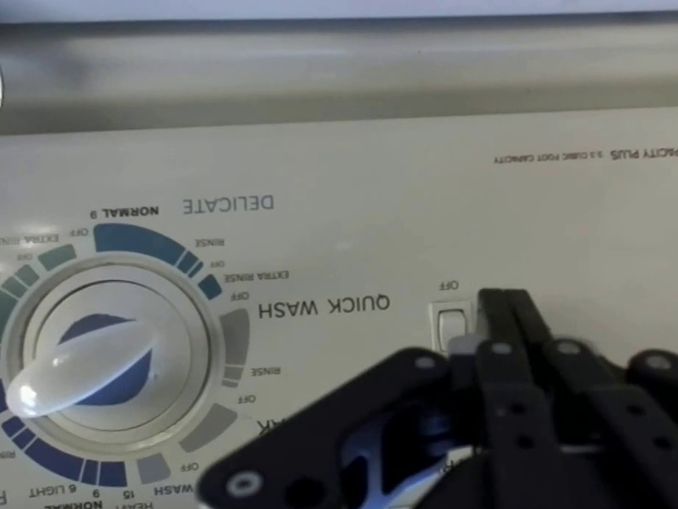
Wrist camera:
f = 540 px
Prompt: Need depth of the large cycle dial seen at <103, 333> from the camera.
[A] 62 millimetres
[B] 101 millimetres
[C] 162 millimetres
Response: C

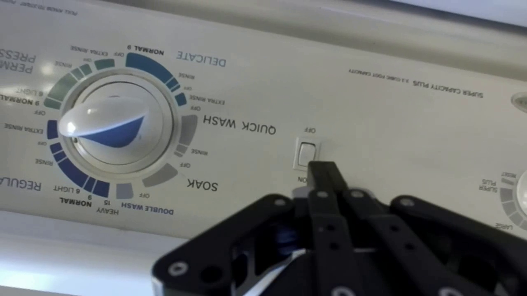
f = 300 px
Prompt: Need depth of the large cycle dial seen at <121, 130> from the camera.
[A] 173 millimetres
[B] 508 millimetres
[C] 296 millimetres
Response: A

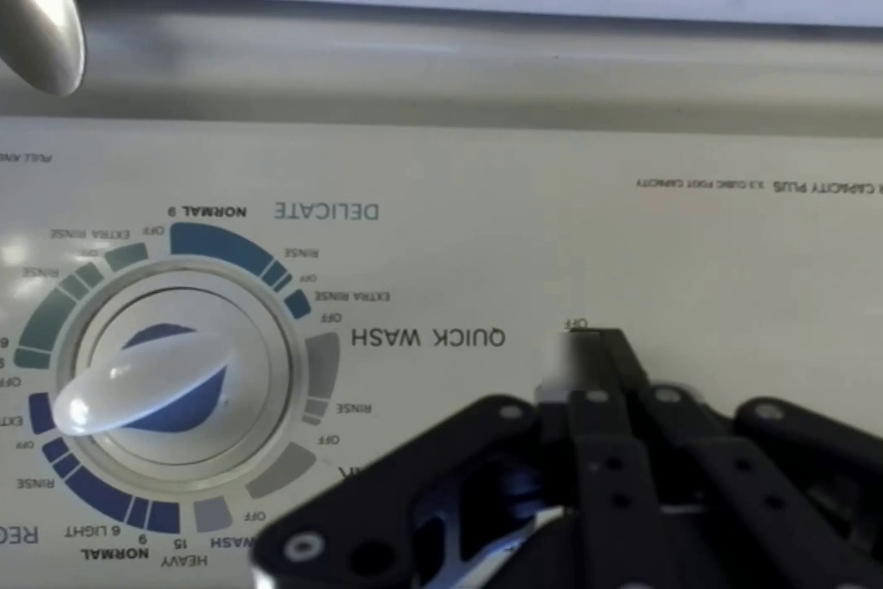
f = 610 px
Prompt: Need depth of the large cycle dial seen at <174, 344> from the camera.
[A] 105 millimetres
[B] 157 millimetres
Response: B

